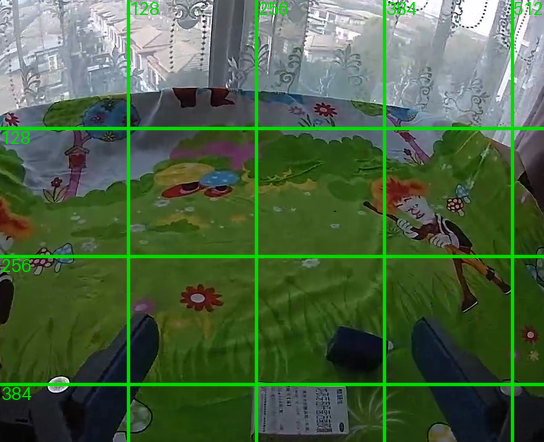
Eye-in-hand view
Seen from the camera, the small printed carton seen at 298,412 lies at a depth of 20 centimeters.
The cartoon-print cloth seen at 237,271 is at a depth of 34 centimeters.
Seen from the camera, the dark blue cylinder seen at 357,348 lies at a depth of 26 centimeters.
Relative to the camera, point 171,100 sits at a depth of 52 centimeters.
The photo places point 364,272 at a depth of 36 centimeters.
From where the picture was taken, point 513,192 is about 41 centimeters away.
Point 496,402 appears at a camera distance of 6 centimeters.
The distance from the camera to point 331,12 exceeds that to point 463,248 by 13 centimeters.
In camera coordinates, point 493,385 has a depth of 7 centimeters.
